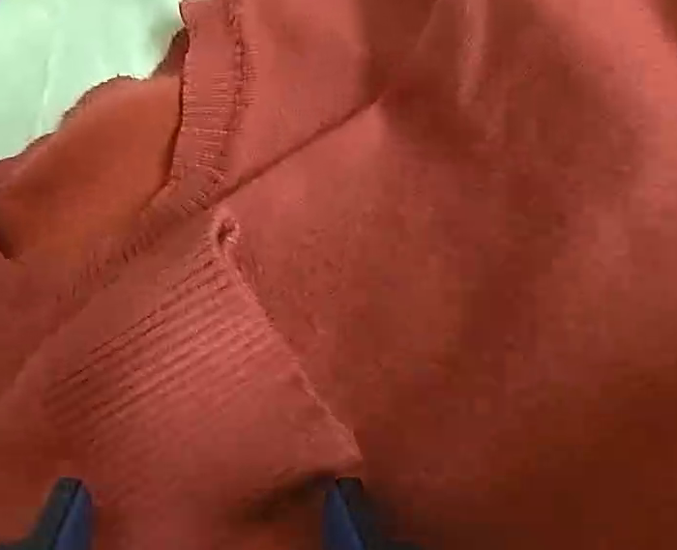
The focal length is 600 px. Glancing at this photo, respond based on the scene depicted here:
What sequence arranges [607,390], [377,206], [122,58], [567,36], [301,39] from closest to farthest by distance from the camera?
[607,390] → [567,36] → [377,206] → [301,39] → [122,58]

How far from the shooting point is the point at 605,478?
97 mm

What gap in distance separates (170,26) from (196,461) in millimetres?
186

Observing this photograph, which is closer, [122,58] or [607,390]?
[607,390]

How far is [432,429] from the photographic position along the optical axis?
0.12 m

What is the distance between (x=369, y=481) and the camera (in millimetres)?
120

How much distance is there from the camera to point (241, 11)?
0.19 meters

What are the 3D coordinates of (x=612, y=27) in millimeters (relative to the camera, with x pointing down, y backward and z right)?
(-57, -118, 65)

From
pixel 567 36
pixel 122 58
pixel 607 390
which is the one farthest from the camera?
pixel 122 58

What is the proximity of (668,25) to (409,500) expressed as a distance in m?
0.12

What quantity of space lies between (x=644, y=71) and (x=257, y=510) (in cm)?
13.0

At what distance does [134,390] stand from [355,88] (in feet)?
0.34

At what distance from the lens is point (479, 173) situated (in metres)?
0.14

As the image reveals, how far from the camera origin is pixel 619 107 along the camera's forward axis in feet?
0.38

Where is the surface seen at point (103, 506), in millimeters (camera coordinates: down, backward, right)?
(53, -121, -53)

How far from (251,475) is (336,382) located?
0.096 feet

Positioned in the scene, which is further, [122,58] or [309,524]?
[122,58]

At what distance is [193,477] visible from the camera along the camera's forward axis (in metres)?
0.12

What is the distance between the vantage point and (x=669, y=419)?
94 millimetres

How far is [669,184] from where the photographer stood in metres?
0.11

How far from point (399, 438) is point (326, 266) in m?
0.05

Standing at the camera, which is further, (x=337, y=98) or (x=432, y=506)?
(x=337, y=98)

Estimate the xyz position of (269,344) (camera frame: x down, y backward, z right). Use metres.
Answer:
(0.015, -0.127, -0.015)
